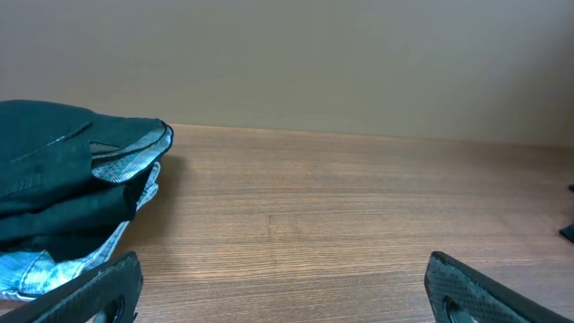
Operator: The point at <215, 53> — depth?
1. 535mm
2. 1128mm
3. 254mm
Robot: 1. 535mm
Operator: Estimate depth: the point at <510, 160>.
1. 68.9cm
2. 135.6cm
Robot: 1. 68.9cm
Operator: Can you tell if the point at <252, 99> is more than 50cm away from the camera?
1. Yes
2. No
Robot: 1. Yes
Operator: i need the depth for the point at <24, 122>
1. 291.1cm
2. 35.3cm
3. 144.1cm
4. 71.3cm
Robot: 2. 35.3cm
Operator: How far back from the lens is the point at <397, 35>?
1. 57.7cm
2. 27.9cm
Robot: 1. 57.7cm
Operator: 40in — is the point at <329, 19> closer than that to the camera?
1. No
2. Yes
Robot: 2. Yes
